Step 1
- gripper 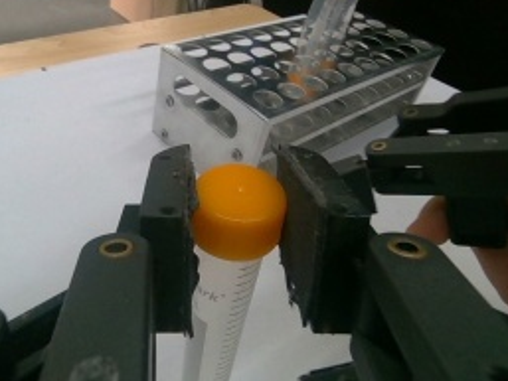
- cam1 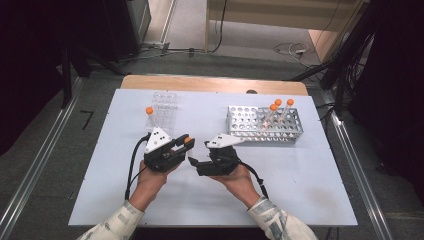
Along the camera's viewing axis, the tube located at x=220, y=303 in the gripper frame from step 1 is 10.8 cm out.
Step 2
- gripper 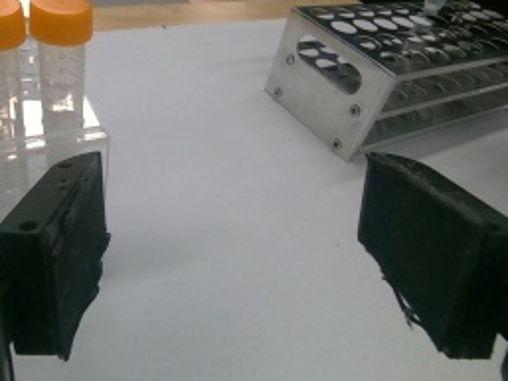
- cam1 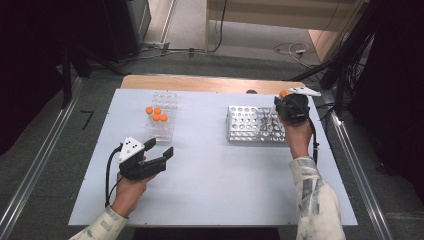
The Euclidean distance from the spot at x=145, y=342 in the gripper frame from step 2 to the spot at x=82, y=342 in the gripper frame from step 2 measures 2.7 cm.
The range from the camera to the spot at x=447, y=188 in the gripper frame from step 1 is 15.6 cm.
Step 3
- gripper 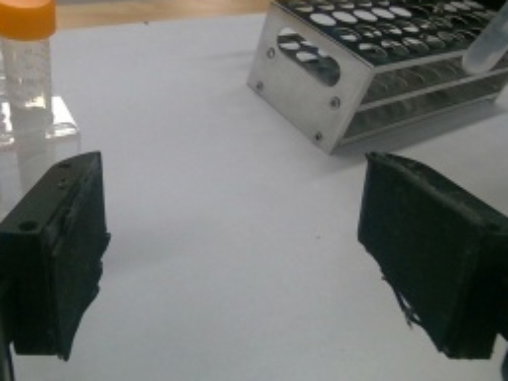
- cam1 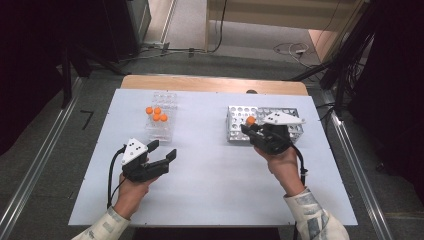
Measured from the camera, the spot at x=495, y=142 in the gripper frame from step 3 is 40.2 cm away.
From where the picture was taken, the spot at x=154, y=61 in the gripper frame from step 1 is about 42.2 cm away.
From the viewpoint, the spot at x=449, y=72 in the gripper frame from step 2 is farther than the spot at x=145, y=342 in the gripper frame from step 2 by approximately 13.4 cm.
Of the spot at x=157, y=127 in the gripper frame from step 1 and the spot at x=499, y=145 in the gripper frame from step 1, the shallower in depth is the spot at x=499, y=145 in the gripper frame from step 1.
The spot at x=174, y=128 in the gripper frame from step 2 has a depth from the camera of 30.0 cm.
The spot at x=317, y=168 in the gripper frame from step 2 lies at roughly 31.2 cm from the camera.
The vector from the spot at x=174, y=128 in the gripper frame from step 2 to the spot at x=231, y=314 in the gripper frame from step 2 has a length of 14.6 cm.
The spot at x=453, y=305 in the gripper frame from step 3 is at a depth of 8.0 cm.
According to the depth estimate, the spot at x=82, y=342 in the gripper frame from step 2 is 17.5 cm from the camera.
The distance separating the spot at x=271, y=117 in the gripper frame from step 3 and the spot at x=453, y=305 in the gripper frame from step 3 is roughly 27.3 cm.
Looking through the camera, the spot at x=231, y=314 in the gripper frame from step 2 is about 20.8 cm away.
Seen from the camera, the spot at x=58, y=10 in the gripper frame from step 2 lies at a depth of 12.8 cm.
